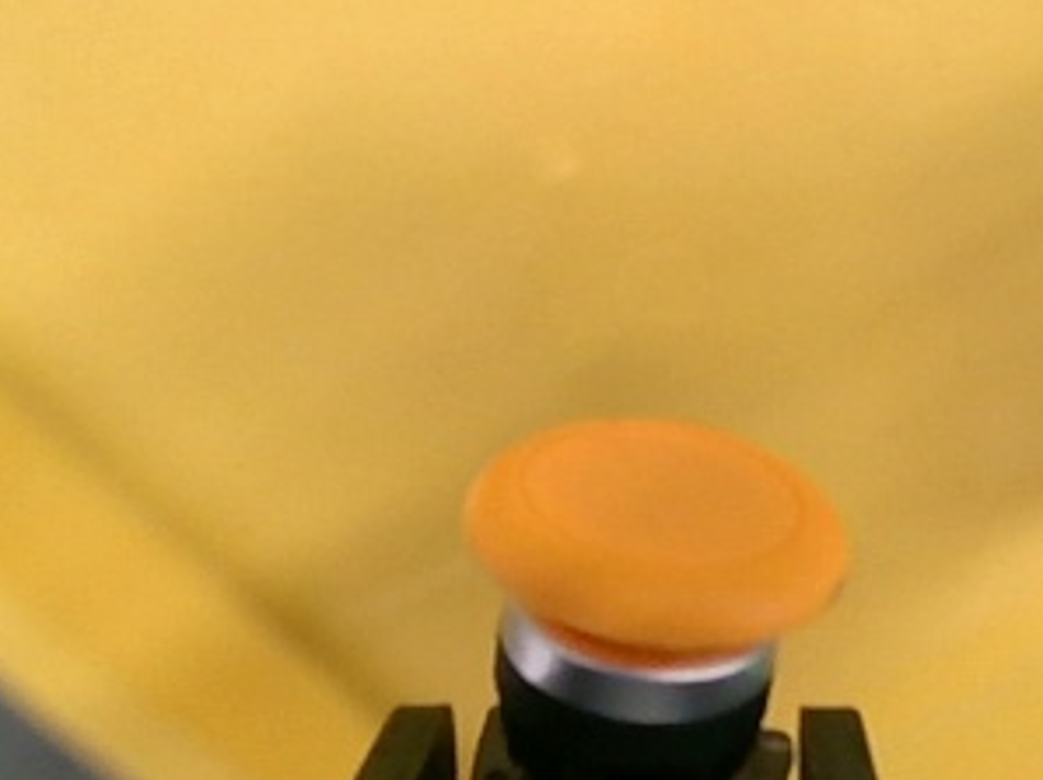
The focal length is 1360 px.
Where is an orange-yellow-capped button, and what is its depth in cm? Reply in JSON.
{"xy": [649, 536], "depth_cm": 13.4}
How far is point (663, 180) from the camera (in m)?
0.228
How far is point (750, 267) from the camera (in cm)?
23.6
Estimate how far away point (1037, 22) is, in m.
0.218
